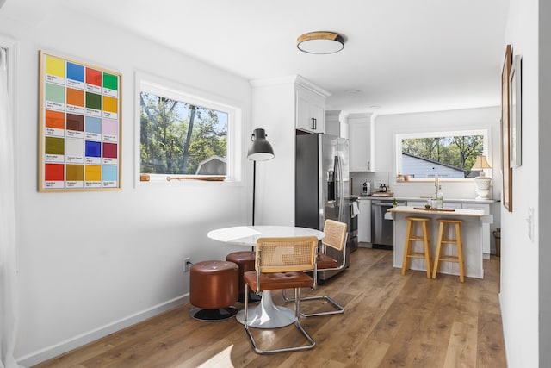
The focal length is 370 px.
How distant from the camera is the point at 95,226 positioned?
281 cm

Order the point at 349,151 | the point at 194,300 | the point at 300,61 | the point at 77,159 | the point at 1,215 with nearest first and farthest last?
the point at 1,215 < the point at 77,159 < the point at 194,300 < the point at 300,61 < the point at 349,151

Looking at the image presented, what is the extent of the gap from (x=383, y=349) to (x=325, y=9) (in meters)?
2.48

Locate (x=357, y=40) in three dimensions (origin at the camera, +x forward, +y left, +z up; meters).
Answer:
(3.25, -0.72, 1.26)

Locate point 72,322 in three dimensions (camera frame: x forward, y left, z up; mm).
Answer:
(2664, 1463, -1000)

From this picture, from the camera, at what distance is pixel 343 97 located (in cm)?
549

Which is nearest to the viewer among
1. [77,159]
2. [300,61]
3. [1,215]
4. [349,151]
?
[1,215]

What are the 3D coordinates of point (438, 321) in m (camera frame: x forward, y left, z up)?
(3.19, -1.41, -1.18)

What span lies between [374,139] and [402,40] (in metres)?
4.00

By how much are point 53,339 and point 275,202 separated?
260 cm

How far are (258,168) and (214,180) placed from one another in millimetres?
687

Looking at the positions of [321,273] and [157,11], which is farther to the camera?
[321,273]

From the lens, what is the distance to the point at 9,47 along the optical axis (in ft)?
7.56

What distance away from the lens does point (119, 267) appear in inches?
118

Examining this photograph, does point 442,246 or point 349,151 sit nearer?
point 442,246

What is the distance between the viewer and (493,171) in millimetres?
6180

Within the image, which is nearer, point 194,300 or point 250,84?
point 194,300

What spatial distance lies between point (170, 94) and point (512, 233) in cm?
305

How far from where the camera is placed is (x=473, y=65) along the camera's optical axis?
3.95 metres

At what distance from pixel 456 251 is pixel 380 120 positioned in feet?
10.5

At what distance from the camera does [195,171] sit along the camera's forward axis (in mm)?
3979

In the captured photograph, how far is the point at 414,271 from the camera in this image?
4875mm

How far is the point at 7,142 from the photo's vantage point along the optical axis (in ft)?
7.27
